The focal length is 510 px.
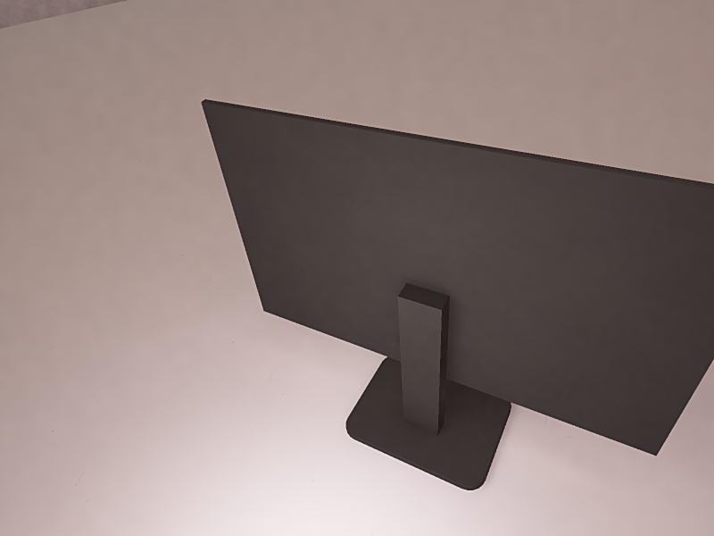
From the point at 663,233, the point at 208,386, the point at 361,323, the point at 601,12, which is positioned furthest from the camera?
the point at 601,12

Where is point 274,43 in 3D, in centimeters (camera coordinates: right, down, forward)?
(-35.8, -97.3, 221.7)

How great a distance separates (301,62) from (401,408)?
161.1 cm

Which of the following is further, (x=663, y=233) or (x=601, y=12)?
(x=601, y=12)

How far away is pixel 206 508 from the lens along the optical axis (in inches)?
28.18

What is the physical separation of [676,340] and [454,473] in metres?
0.36

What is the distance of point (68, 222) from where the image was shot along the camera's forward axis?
129.5 centimetres

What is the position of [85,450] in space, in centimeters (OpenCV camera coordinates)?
(-42.6, 28.6, 80.2)

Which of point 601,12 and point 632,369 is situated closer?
point 632,369

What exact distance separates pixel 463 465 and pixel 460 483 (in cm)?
2.6

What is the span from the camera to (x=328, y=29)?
7.515ft

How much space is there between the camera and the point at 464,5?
2.38 metres

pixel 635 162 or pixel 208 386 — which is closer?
pixel 208 386

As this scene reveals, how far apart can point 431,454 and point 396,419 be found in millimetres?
75

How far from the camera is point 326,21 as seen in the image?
2.38 m

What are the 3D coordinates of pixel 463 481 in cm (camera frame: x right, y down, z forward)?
(14.6, 29.4, 70.2)

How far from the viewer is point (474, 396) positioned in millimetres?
802

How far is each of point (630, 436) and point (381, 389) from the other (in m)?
0.36

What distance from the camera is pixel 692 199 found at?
1.303 ft

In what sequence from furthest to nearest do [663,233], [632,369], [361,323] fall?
[361,323]
[632,369]
[663,233]

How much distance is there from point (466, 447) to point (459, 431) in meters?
0.03

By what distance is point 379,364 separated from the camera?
87.7cm

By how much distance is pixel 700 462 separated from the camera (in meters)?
0.70
